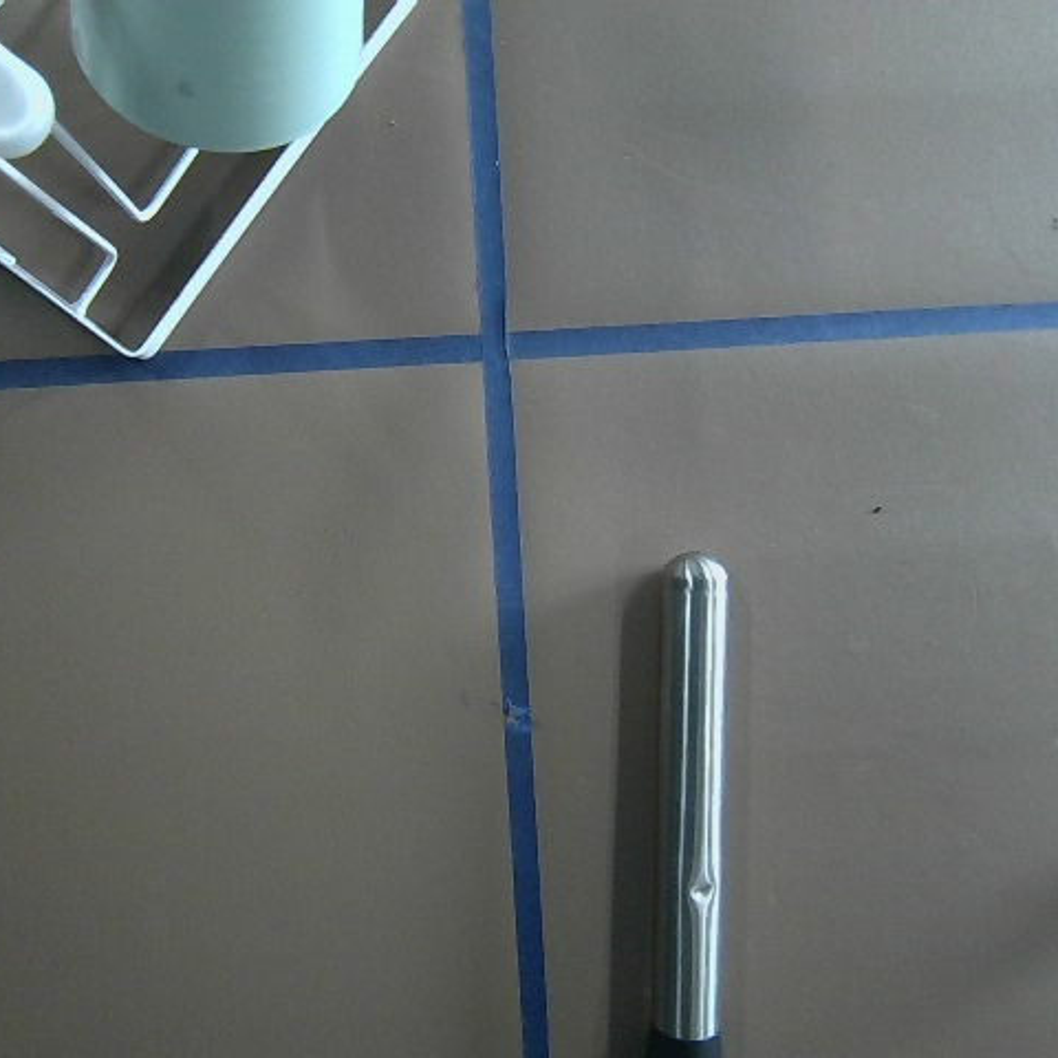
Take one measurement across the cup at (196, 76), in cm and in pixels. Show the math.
Real size ≈ 6.7 cm
Edge pixels: (87, 76), (355, 76)
Size in the image = 355 − 87 = 268 px
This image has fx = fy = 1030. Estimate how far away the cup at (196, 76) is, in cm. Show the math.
Depth = focal length × real size / size in the image = 1030 × 6.7 / 268 = 25.8 cm
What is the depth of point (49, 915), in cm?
36.9
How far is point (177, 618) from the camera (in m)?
0.363
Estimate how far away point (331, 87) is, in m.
0.261
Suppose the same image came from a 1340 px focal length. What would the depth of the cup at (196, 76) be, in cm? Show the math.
Depth = focal length × real size / size in the image = 1340 × 6.7 / 268 = 33.5 cm
